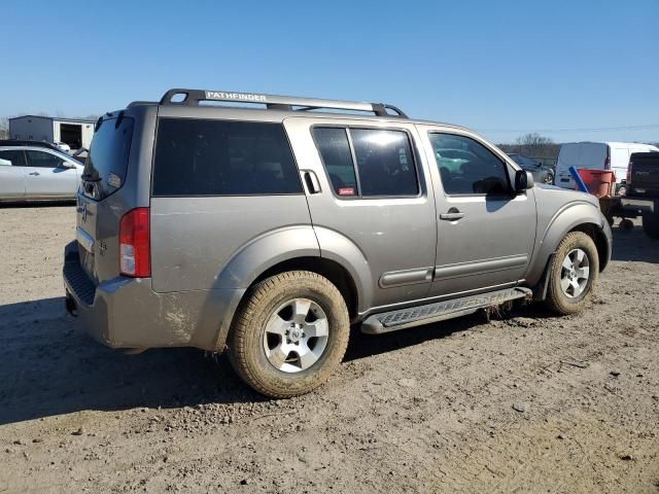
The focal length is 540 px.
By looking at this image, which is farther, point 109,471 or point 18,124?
point 18,124

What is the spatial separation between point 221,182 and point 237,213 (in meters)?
0.22

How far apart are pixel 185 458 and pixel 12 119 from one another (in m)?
50.4

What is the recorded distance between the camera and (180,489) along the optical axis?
108 inches

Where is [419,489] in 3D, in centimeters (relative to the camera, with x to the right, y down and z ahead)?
(46, 123, 275)

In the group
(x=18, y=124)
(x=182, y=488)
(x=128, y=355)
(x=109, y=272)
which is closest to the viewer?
(x=182, y=488)

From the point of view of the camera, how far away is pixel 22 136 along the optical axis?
43.8 metres

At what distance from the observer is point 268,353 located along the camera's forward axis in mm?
3619

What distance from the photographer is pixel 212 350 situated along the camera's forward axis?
11.6 ft

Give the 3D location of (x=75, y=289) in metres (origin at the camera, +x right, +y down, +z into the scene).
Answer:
(-1.74, 0.29, 3.73)

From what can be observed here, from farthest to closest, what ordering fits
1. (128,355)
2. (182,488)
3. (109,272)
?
1. (128,355)
2. (109,272)
3. (182,488)

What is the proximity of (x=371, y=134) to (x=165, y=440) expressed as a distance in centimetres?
260

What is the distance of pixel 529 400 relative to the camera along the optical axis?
3.71m

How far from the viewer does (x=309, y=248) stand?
144 inches

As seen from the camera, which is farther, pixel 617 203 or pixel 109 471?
pixel 617 203

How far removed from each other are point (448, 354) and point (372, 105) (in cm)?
216

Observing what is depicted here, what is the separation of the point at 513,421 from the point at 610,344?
75.2 inches

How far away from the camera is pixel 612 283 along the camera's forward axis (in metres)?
7.01

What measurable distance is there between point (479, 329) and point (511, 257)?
77cm

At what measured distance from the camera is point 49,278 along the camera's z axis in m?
6.64

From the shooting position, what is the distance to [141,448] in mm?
3115

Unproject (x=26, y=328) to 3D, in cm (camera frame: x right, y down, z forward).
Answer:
(-271, 73, 486)
